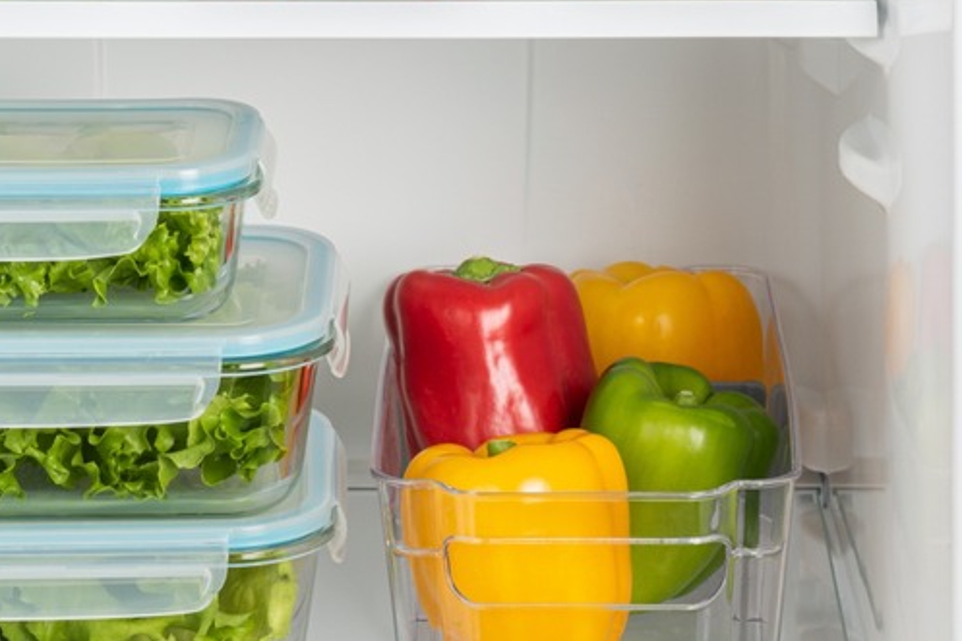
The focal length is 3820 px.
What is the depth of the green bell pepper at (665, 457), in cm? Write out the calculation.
Opposite edges: (656, 360), (656, 603)
Actual size ≈ 9.2 cm
Size in the image = 603 - 360 = 243 px
Depth = focal length × actual size / size in the image = 3820 × 9.2 / 243 = 144.6 cm
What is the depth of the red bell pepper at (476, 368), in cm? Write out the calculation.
Opposite edges: (392, 370), (588, 333)
Actual size ≈ 7.8 cm
Size in the image = √((588 - 392)² + (370 - 333)²) = 199 px
Depth = focal length × actual size / size in the image = 3820 × 7.8 / 199 = 149.7 cm
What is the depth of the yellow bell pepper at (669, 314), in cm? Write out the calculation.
Opposite edges: (583, 316), (764, 330)
Actual size ≈ 7.4 cm
Size in the image = √((764 - 583)² + (330 - 316)²) = 182 px
Depth = focal length × actual size / size in the image = 3820 × 7.4 / 182 = 155.3 cm
